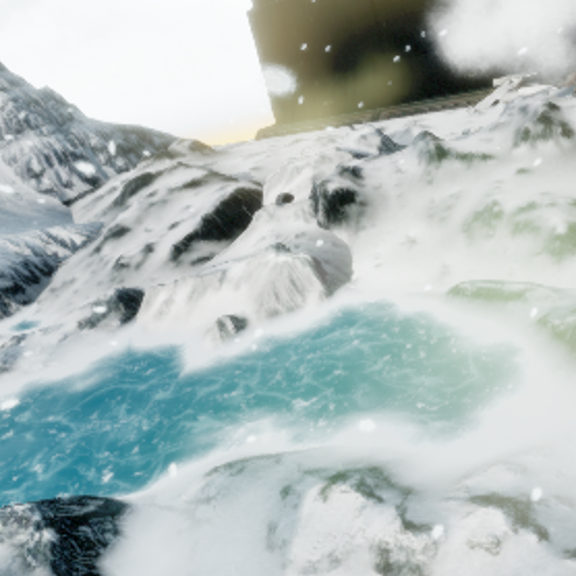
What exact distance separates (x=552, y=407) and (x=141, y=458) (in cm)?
310

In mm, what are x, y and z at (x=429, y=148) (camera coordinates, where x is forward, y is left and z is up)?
(7527, -1680, 1656)

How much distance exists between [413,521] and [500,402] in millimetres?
1493

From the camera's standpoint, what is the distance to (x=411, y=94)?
12519mm

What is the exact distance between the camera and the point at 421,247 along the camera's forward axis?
6777 millimetres

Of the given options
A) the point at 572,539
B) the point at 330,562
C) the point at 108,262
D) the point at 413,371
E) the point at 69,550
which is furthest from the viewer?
the point at 108,262

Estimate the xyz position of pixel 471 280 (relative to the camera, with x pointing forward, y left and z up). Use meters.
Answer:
(5.97, -1.68, 0.09)

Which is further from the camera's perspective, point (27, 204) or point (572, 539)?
point (27, 204)

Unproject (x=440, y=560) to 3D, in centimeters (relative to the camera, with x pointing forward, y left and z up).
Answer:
(313, -69, -116)

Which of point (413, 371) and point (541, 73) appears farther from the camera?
point (541, 73)

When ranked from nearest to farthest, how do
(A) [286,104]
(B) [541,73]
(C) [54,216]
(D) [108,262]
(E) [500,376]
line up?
(E) [500,376] → (D) [108,262] → (B) [541,73] → (C) [54,216] → (A) [286,104]

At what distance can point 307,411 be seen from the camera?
5.38 m

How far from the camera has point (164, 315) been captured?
7.37m

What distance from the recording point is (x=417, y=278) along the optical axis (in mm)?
6466

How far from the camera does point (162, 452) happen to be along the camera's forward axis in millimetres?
5487

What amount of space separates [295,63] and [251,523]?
39.7ft

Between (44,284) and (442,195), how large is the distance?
20.1 ft

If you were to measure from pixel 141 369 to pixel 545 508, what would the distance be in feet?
15.2

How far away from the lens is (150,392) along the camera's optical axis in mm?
6574

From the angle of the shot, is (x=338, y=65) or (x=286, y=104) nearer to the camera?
(x=338, y=65)

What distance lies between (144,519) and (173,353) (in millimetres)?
2802

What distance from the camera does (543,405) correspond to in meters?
4.25

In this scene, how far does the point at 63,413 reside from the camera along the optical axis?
6.62m
